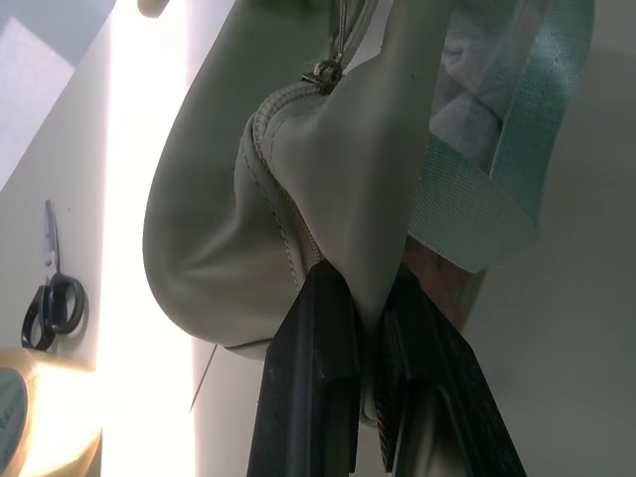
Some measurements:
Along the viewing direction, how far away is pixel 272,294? Its depth is about 11 cm.
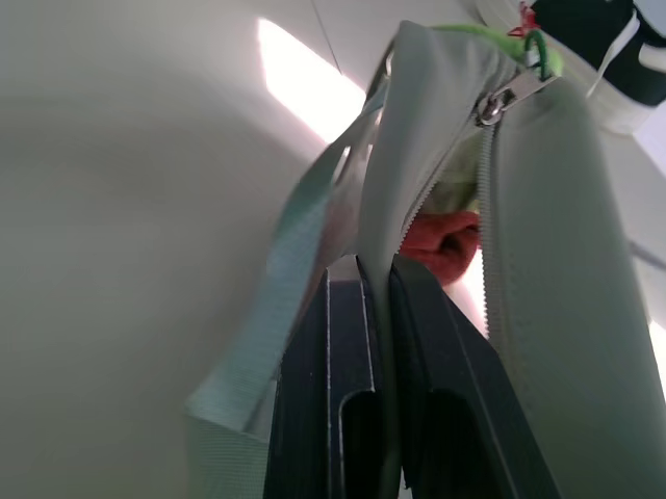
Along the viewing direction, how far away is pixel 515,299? Its depth is about 10 cm.
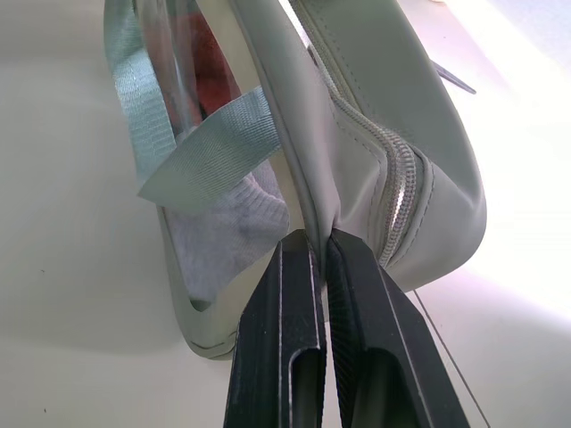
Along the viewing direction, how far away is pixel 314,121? Its depth is about 10 cm.
